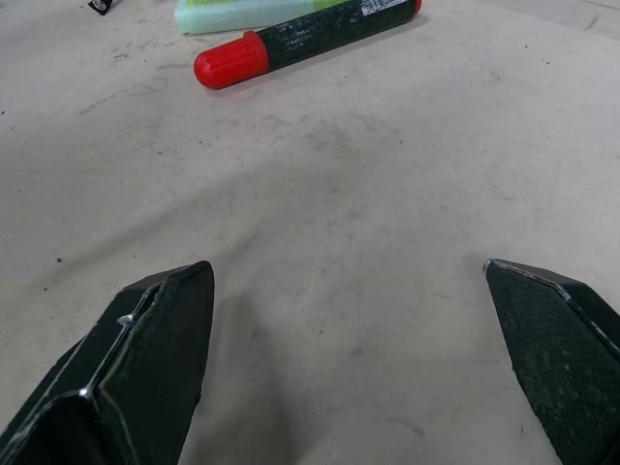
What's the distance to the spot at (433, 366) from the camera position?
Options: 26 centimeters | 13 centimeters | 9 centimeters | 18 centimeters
9 centimeters
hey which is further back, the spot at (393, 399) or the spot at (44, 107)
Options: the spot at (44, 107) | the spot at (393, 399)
the spot at (44, 107)
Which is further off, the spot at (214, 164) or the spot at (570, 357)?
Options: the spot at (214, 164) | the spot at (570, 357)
the spot at (214, 164)
